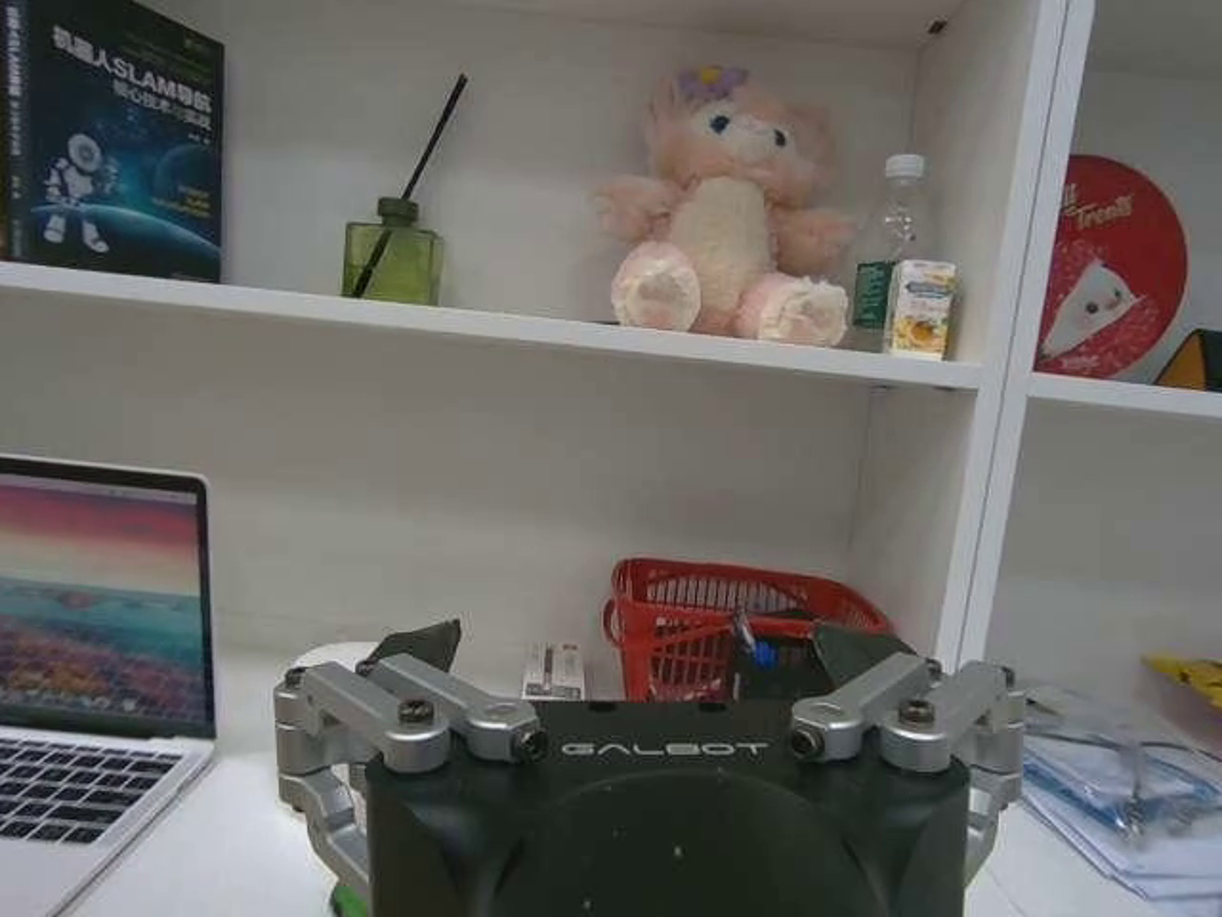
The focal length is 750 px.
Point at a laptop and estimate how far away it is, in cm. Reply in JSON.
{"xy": [107, 707], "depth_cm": 52.8}
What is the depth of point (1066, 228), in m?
0.692
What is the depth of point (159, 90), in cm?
69.9
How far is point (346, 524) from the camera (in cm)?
81.8
